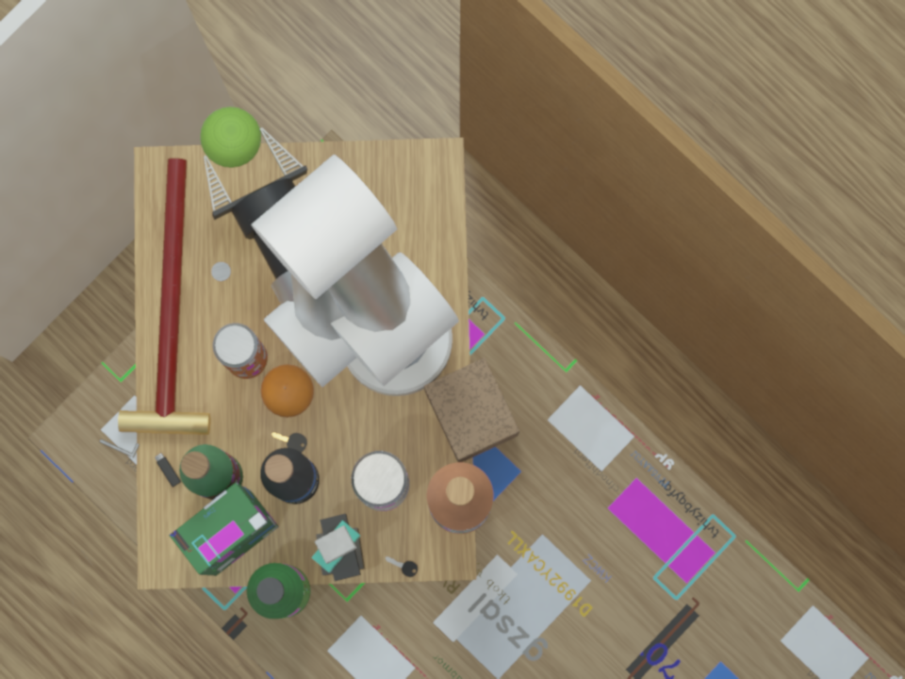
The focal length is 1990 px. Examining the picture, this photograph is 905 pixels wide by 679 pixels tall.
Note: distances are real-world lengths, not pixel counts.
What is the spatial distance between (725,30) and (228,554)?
5.107 feet

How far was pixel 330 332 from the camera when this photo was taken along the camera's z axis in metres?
2.254

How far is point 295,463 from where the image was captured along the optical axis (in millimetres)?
2273

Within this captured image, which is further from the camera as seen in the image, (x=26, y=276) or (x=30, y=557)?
(x=30, y=557)

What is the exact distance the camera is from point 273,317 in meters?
2.293

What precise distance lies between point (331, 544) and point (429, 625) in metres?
0.203

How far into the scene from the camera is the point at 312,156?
2.496 m

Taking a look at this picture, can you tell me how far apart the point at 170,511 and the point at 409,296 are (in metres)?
0.454

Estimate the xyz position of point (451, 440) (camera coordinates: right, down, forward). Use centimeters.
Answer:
(-0.2, 12.1, 237.4)

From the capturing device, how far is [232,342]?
7.649ft

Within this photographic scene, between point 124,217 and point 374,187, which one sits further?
point 124,217

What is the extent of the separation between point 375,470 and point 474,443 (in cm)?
12.9

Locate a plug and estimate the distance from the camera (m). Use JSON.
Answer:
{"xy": [167, 470], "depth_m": 2.437}

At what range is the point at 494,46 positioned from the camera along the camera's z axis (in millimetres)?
2639

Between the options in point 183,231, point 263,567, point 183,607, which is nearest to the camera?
point 263,567

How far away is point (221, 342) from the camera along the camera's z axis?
7.650ft

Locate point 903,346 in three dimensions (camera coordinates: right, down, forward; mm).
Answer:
(524, 8, 2308)

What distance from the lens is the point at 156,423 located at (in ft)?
7.965
